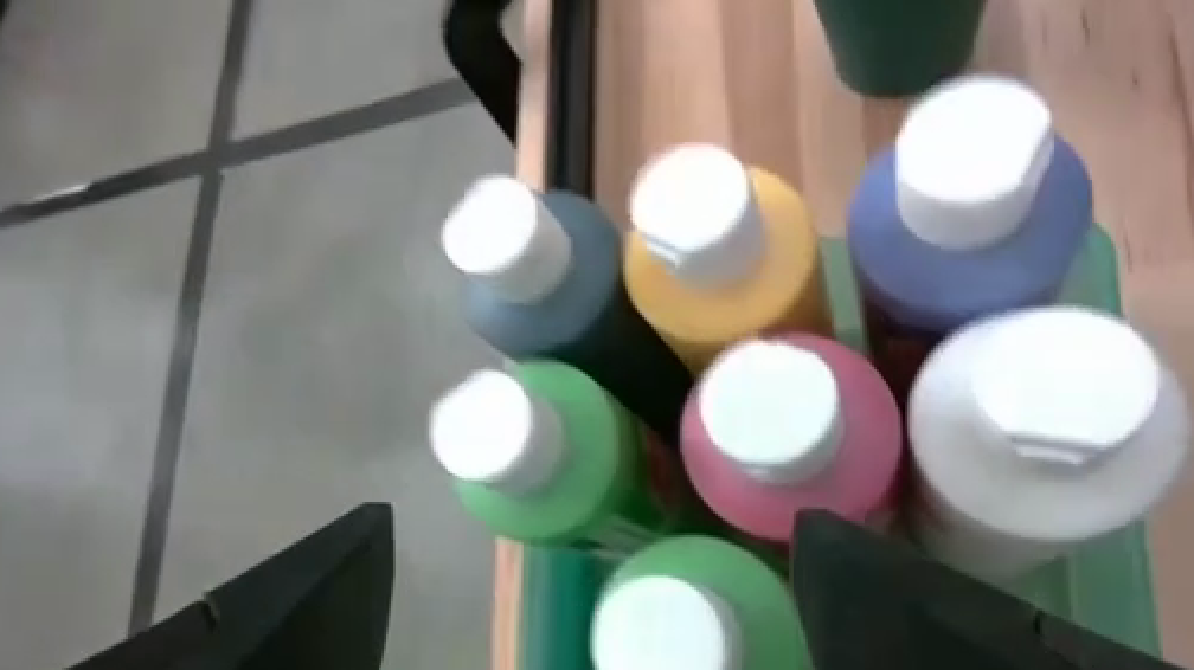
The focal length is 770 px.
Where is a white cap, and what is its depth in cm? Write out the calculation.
Position in the image: (979, 133)
Edge pixels: (974, 76), (974, 247)
Apparent size = 247 - 76 = 171 px
Actual size ~ 3.3 cm
Distance from the camera = focal length * actual size / apparent size = 770 * 3.3 / 171 = 14.9 cm
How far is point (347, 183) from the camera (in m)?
1.653
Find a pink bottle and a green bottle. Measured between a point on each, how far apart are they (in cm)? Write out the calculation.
Pink bottle: pixel (790, 417), depth ~ 15.0 cm
Green bottle: pixel (567, 477), depth ~ 19.3 cm
Offset across the image ~ 4.4 cm
Depth offset = 19.3 - 15.0 = 4.3 cm
Straight-line distance = sqrt(offset across the image**2 + depth offset**2) = sqrt(4.4**2 + 4.3**2) = 6.2 cm
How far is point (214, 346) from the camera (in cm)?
170.8
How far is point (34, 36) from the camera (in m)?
2.435
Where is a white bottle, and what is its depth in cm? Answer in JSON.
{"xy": [1048, 403], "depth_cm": 13.1}
